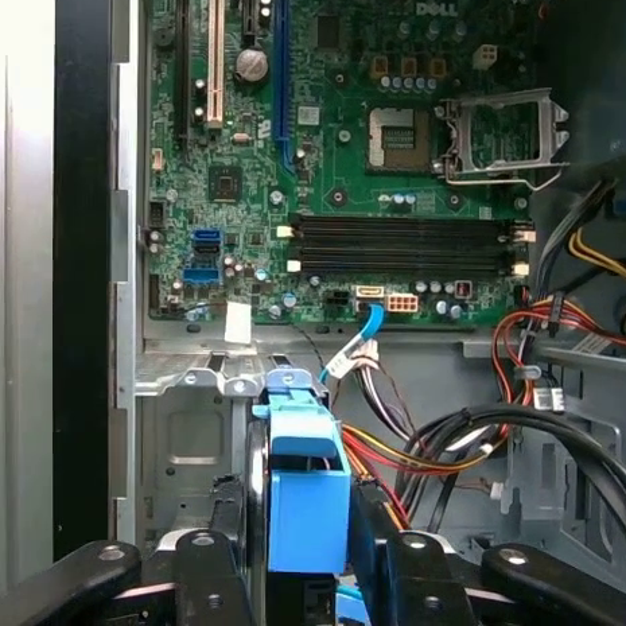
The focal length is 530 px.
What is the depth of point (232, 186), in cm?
33.3
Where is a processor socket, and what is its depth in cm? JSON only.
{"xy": [404, 137], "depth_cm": 33.6}
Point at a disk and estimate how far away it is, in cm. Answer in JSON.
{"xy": [304, 492], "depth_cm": 13.5}
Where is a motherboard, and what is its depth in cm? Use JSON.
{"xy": [365, 156], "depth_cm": 33.6}
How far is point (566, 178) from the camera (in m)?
0.323
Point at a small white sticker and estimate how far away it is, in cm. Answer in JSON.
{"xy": [237, 323], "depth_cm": 28.6}
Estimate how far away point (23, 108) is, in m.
0.345
